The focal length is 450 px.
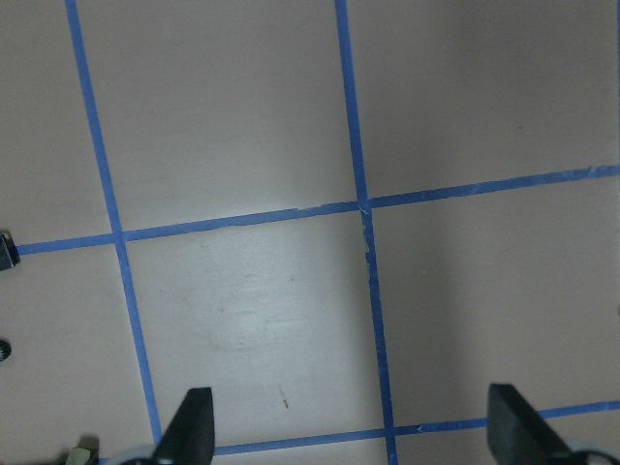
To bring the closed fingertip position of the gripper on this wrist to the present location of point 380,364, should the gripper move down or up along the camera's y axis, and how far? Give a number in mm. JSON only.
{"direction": "down", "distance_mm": 77}

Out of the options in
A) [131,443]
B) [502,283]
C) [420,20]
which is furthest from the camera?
[131,443]

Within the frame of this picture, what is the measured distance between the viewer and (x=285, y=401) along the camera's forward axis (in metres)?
0.462

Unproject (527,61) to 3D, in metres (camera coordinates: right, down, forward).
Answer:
(0.193, -0.154, 0.404)

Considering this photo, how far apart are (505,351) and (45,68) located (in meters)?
0.515

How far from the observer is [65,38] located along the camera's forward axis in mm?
400

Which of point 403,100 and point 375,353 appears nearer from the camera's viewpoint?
point 403,100

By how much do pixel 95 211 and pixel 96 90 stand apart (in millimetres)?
112

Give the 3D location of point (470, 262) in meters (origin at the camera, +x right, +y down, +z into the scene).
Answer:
(0.152, 0.030, 0.436)

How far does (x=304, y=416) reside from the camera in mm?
464

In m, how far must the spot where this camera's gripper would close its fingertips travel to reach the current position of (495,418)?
0.049

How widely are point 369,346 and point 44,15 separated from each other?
43.1cm

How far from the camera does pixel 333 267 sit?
437mm

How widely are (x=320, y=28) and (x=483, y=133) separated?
177 mm

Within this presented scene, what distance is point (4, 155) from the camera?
417 mm

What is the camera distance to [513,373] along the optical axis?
0.456 metres

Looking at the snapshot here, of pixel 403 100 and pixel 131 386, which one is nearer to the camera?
pixel 403 100

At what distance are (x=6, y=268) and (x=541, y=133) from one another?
1.716ft

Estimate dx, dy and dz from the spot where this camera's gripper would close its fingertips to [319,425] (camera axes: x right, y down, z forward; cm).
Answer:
(-0.7, 14.4, 30.6)

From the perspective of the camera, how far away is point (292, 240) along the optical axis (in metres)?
0.433

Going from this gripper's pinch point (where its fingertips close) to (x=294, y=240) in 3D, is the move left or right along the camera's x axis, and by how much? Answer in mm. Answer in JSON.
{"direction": "left", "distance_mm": 30}

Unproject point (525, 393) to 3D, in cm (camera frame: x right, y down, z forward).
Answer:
(21.7, 16.7, 46.0)

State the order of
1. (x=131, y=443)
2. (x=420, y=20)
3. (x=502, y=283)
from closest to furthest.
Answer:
1. (x=420, y=20)
2. (x=502, y=283)
3. (x=131, y=443)

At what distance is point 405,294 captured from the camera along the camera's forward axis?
0.442 metres

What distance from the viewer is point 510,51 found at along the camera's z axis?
403 mm

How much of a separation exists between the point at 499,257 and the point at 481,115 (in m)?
0.136

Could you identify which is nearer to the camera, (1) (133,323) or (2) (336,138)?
(2) (336,138)
